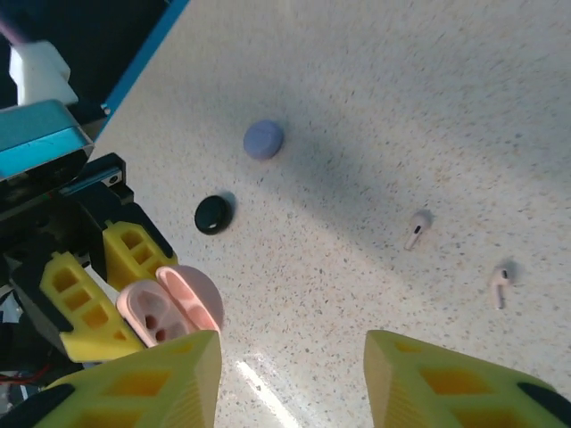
**how far the small pale earbud located at (421, 222) from gripper fingers
(in centimeters) Return JSON.**
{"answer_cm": 23.9}

